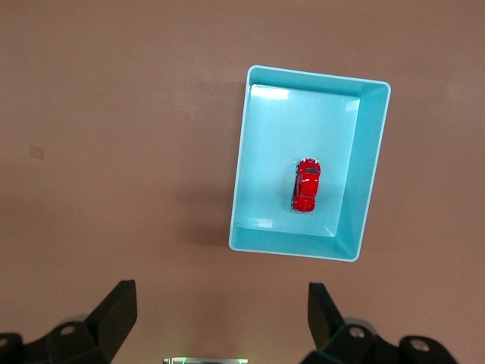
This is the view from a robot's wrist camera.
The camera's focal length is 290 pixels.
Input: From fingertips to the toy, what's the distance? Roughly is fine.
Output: Around 44 centimetres
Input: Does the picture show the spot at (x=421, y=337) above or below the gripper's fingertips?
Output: Below
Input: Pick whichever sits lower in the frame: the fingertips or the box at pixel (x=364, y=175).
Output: The fingertips
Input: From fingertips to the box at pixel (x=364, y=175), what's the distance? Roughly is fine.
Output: Around 44 centimetres
